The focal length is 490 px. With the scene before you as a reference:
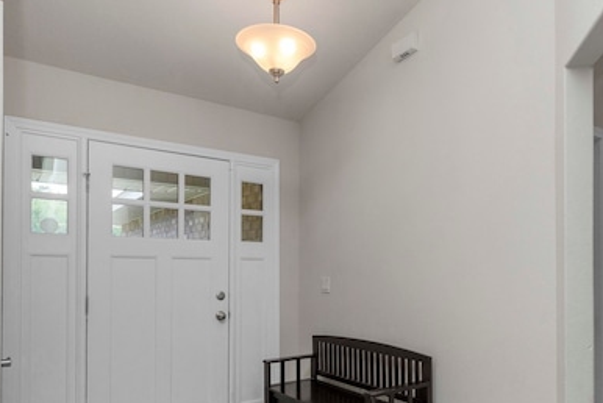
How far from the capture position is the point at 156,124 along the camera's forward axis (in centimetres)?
362

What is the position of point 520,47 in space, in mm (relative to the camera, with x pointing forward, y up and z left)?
(2152, 693, -991)

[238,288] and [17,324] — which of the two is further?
[238,288]

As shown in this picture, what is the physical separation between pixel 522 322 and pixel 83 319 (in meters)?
2.59

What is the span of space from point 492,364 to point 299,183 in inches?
91.1

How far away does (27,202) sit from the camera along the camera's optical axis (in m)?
3.17

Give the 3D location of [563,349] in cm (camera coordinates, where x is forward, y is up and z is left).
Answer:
(176, -58, -103)

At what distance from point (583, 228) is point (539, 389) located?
716mm

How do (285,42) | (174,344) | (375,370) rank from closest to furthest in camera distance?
(285,42) < (375,370) < (174,344)

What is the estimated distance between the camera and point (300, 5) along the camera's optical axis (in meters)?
2.88

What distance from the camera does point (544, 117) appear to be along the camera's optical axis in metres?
2.00

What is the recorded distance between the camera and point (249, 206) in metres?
3.85

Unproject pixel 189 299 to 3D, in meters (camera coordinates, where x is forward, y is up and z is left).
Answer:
(3.52, -0.69, 0.76)

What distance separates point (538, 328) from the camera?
1934 millimetres

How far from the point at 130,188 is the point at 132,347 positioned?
1.04 meters

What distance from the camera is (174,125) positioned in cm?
367

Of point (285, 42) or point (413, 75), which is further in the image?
point (413, 75)

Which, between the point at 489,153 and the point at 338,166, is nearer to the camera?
the point at 489,153

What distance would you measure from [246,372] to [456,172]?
220 cm

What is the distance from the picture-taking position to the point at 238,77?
138 inches

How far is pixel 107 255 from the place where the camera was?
333 cm

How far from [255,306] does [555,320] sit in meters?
2.37

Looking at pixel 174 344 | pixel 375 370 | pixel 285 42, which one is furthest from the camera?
pixel 174 344
